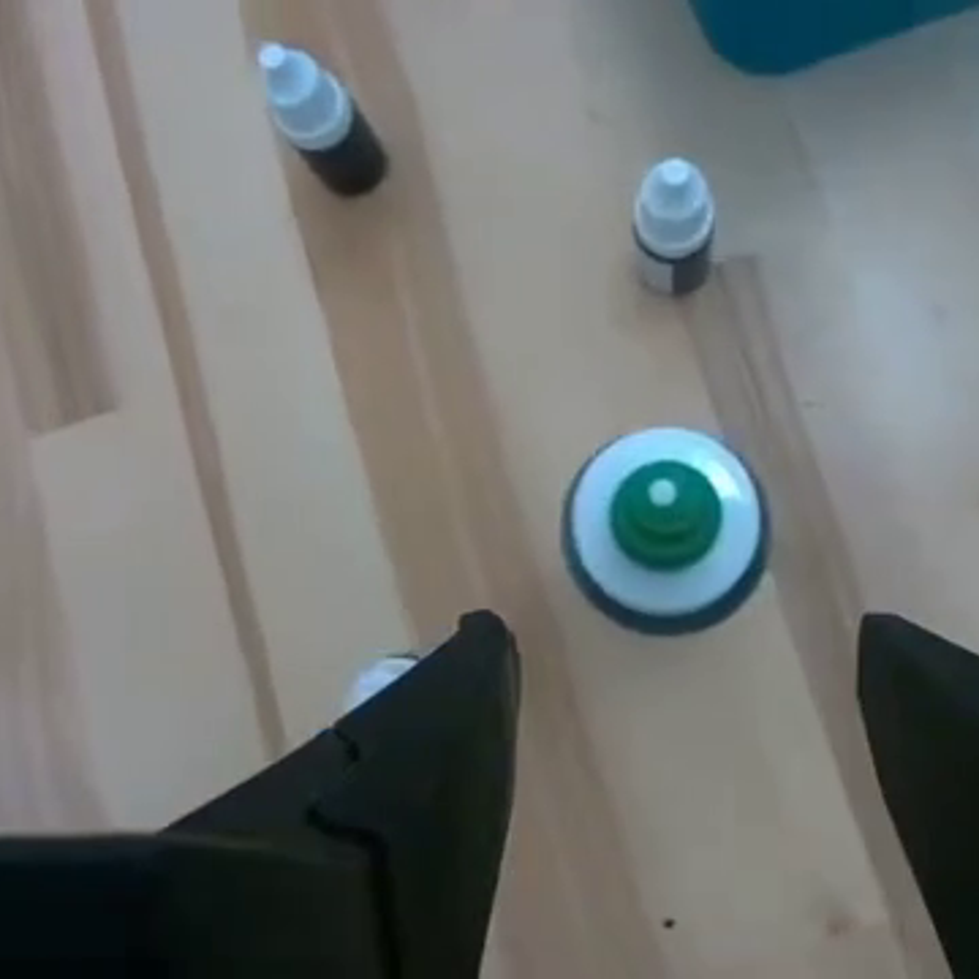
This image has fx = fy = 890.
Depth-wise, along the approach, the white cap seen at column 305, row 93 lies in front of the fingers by 12.4 centimetres.
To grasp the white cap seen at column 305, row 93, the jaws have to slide left.
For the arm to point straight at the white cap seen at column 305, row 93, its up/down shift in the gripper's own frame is 7.1 centimetres up.
